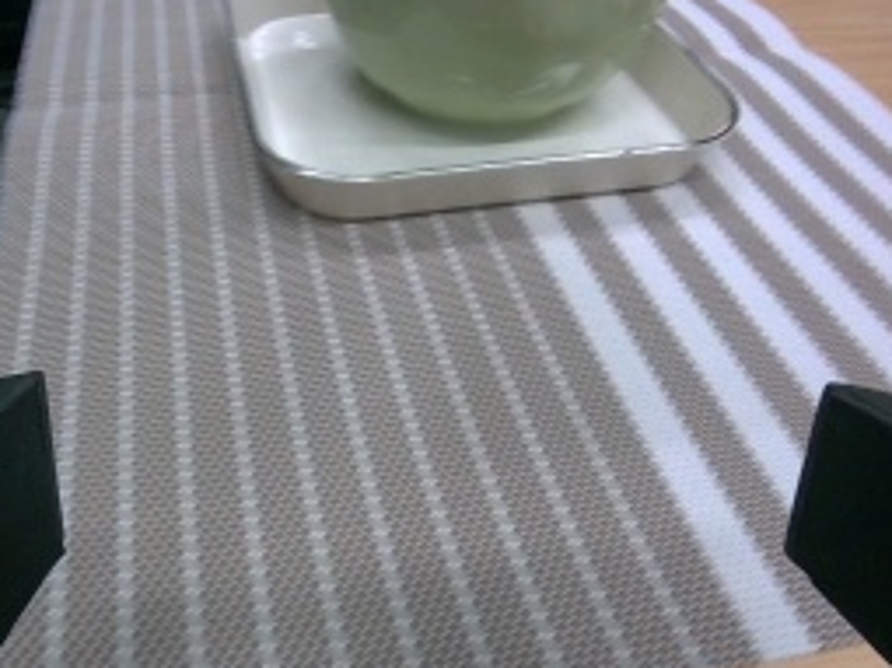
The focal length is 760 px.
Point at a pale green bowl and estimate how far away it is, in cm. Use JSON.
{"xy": [491, 40], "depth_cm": 21.2}
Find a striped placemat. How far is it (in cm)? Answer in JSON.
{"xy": [432, 428], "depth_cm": 17.2}
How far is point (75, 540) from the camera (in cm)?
15.3
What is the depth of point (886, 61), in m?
0.29
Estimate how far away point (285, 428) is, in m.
0.17
